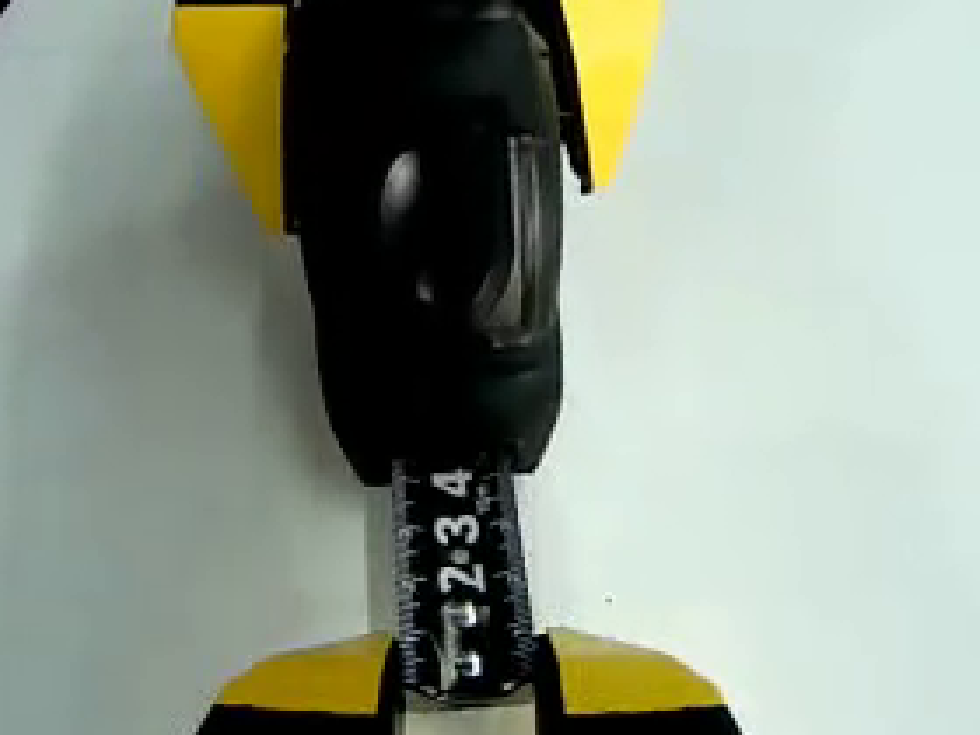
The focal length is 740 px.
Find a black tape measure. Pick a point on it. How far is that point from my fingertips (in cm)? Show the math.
Where the fingertips would meet: pixel (470, 630), depth ~ 12.5 cm
Black tape measure: pixel (463, 582), depth ~ 12.2 cm
Forward = object depth - fingertip depth = 12.2 - 12.5 = -0.3 cm
Right of the fingertips ~ -0.1 cm
Down from the fingertips ~ -1.1 cm
Straight-line distance = sqrt(forward**2 + right**2 + down**2) = sqrt((-0.3)**2 + (-0.1)**2 + (-1.1)**2) = 1.1 cm
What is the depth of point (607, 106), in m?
0.138
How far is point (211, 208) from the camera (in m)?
0.208
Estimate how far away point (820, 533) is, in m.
0.142
